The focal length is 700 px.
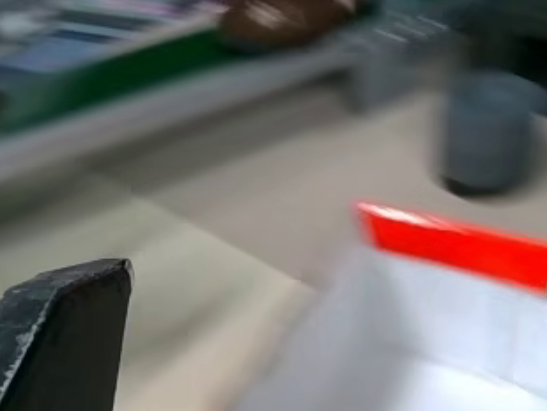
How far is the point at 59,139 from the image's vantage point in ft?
1.37

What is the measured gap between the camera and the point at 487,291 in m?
0.29

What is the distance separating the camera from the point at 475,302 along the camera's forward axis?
29.3 centimetres

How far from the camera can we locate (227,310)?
0.39 metres

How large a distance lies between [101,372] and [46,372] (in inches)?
0.73

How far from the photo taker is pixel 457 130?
0.43m

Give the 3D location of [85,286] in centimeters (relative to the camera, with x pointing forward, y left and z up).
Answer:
(8.4, 2.2, -1.0)

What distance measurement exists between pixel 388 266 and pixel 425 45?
27.4cm

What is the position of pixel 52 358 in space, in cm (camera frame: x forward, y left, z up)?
(7.1, 2.3, -1.6)

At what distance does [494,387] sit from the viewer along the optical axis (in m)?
0.31

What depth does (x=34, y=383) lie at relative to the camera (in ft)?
0.22

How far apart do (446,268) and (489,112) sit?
0.548 feet

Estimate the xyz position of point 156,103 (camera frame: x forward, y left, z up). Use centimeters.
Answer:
(44.4, 7.2, 6.3)

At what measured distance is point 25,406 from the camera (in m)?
0.07

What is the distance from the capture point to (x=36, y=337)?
7.0cm
